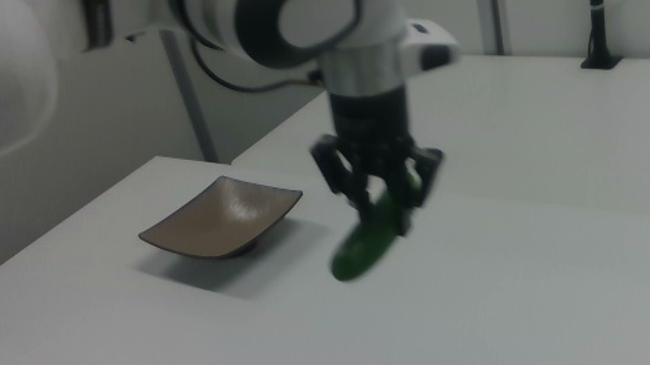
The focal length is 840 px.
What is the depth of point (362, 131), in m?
0.771
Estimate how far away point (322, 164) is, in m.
0.847
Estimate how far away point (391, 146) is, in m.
0.802
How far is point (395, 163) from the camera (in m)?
0.812
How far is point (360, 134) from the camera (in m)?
0.773
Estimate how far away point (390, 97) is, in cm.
75.9
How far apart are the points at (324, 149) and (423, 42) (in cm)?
16.4
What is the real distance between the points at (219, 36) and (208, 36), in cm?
2.4
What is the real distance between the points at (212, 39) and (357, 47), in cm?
12.0
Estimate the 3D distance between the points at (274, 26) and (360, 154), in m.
0.211
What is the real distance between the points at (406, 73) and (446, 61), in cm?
4.4
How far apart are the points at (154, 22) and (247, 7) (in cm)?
11.9
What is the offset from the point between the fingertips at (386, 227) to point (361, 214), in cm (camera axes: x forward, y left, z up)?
-1.5, 2.5, 1.4
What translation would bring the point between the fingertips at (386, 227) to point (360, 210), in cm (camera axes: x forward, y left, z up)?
-1.8, 2.6, 1.8
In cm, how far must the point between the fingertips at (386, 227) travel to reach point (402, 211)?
4.1
